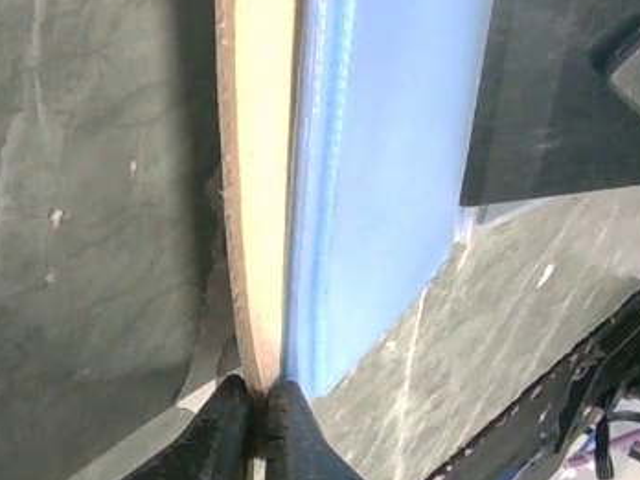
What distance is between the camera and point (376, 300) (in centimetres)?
17.0

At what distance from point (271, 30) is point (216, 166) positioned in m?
0.025

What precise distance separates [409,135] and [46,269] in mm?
74

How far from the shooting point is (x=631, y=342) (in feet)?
1.474

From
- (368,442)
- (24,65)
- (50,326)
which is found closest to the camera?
(24,65)

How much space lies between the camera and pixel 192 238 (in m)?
0.131

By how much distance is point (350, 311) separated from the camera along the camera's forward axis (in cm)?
15.9

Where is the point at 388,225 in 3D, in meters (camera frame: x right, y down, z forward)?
(0.014, -0.003, 0.159)

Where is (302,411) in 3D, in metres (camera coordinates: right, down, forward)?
(-0.003, 0.027, 0.122)

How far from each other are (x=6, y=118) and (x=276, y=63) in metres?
0.039

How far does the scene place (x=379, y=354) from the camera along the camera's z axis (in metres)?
0.210

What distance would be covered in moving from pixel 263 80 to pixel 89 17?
0.027 m

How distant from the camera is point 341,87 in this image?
0.404 feet

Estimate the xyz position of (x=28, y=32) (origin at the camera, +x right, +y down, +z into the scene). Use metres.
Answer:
(-0.034, -0.024, 0.092)

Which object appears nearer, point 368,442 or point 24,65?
point 24,65

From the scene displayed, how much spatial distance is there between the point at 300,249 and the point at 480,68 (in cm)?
6.2

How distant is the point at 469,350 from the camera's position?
267 millimetres

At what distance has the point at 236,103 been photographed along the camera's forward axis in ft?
0.368

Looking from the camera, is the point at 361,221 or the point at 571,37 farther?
the point at 571,37

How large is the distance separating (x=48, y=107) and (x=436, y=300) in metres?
0.145

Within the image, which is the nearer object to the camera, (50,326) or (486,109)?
(50,326)

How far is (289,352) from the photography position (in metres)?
0.145

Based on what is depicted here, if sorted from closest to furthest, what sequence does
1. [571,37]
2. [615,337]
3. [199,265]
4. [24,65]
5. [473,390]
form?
[24,65]
[199,265]
[571,37]
[473,390]
[615,337]
